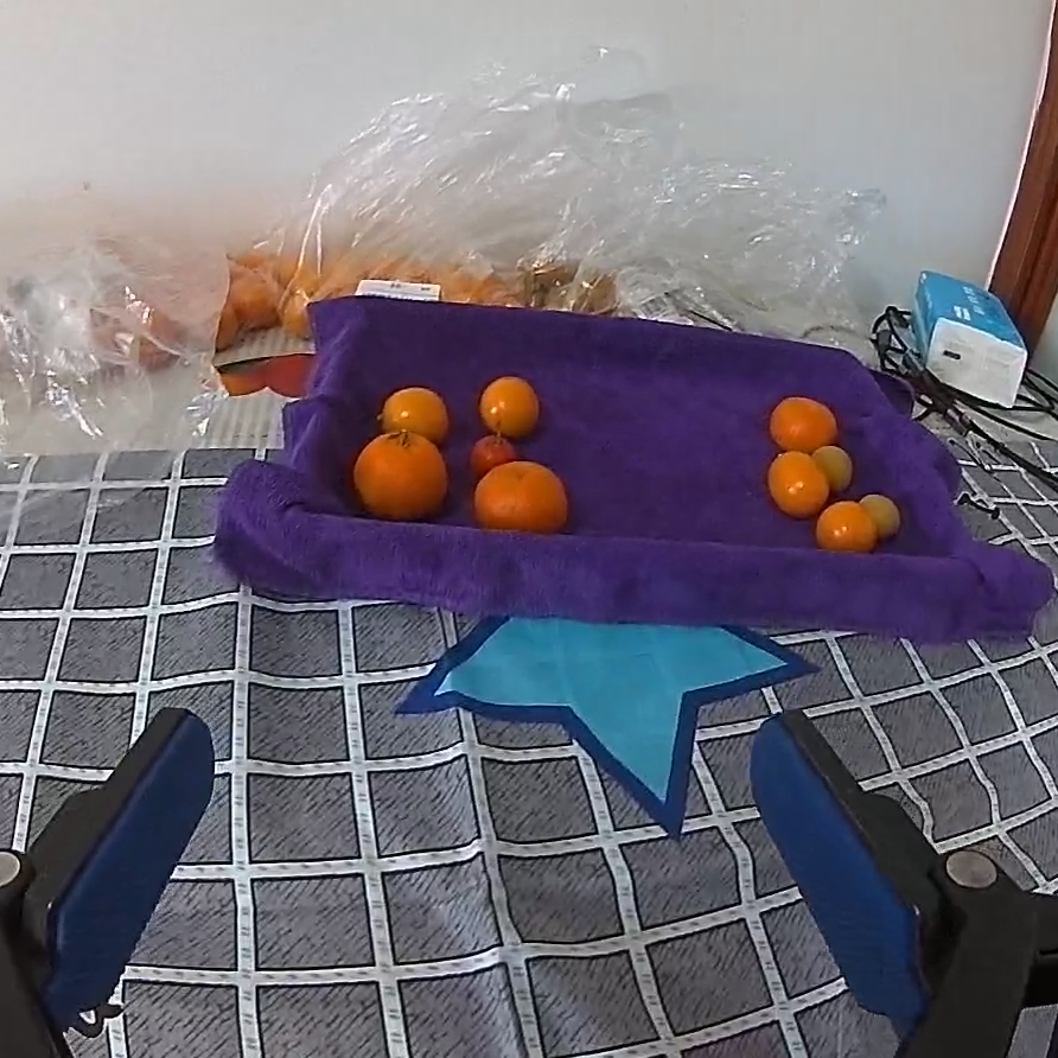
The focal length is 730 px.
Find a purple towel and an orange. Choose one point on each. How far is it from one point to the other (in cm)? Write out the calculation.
Purple towel: at (656, 419), depth ≈ 41.8 cm
Orange: at (517, 494), depth ≈ 31.6 cm
Gap in the image plane ≈ 9.9 cm
Depth gap = 41.8 − 31.6 = 10.2 cm
Straight-line distance = √(gap in the image plane² + depth gap²) = √(9.9² + 10.2²) = 14.2 cm
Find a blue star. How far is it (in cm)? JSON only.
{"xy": [629, 692], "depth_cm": 28.1}
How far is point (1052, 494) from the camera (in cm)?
41.2
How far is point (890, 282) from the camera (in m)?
0.614
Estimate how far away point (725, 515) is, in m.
0.357
